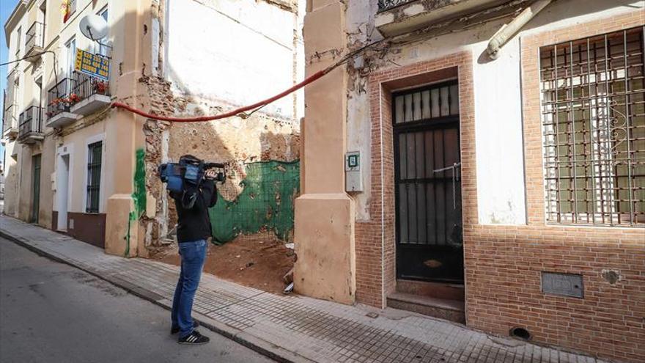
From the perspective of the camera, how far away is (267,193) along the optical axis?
8.38 m

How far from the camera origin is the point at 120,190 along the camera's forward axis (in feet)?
28.2

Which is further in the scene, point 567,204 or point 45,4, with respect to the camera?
point 45,4

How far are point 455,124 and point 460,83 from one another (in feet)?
2.04

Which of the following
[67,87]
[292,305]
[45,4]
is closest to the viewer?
[292,305]

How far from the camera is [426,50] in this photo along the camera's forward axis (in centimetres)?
471

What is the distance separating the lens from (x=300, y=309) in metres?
4.79

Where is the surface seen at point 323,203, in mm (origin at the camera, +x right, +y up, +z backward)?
(17, -340, -5273)

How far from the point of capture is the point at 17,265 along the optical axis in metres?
7.58

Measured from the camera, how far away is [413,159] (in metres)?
5.20

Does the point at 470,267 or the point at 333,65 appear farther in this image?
the point at 333,65

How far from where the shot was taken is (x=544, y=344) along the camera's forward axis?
3775 mm

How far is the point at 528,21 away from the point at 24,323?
7.15 m

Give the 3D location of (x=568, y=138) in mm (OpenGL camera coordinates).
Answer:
(2884, 507, -4004)

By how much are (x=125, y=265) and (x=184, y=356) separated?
4.72 m

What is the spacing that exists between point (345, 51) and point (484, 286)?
12.7ft

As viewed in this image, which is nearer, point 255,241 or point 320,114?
point 320,114

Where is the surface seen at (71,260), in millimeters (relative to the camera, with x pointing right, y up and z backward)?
(-5698, -1797, -7750)

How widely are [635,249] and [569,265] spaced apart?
0.59 meters

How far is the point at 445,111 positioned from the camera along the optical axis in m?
4.90

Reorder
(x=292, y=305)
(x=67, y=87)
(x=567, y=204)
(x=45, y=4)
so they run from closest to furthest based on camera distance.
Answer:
(x=567, y=204) → (x=292, y=305) → (x=67, y=87) → (x=45, y=4)

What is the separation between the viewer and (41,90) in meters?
14.4

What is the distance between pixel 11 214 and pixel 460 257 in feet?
69.8
